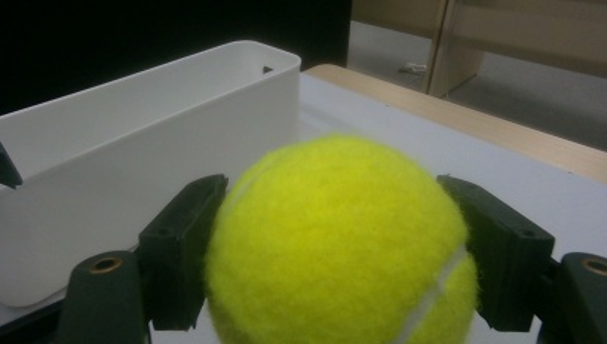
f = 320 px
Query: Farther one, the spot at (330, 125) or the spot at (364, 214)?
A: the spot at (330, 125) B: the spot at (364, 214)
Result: A
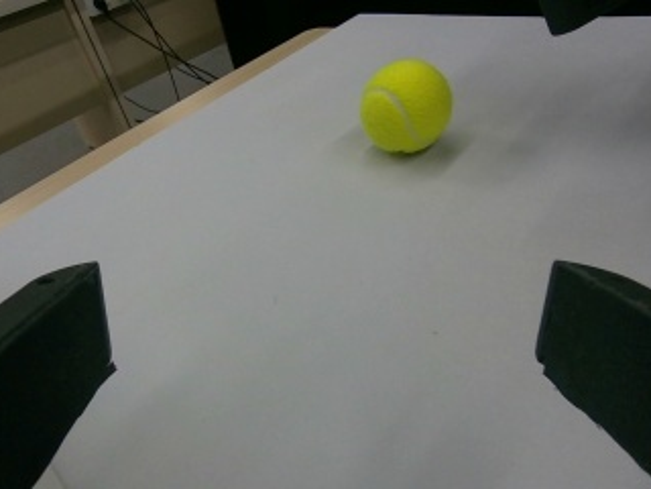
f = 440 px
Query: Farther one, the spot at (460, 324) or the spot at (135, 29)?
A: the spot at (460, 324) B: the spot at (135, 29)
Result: B
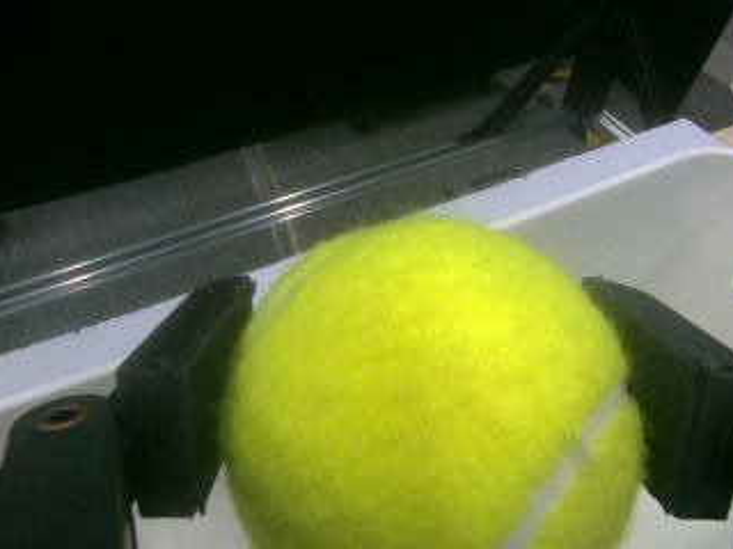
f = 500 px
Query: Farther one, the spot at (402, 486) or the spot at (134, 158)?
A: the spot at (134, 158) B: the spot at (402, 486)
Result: A
